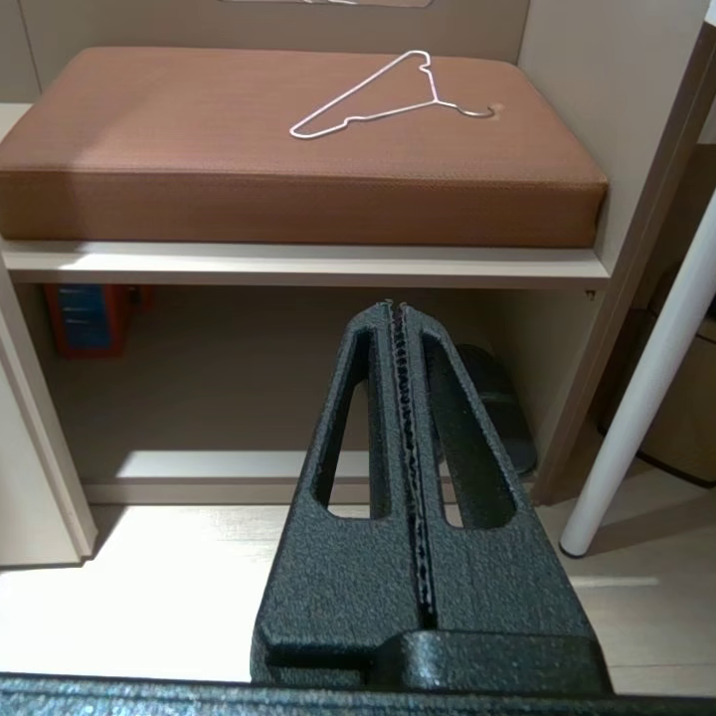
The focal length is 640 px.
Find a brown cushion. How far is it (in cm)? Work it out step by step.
Pixel: (153, 155)
Edge pixels: (2, 142), (584, 151)
Apparent size = sqrt((584 - 2)**2 + (151 - 142)**2) = 582 px
Real size ~ 66.3 cm
Depth = focal length * real size / apparent size = 640 * 66.3 / 582 = 72.9 cm
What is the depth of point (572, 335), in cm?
80.4
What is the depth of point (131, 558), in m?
0.890
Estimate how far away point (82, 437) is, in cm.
98.6
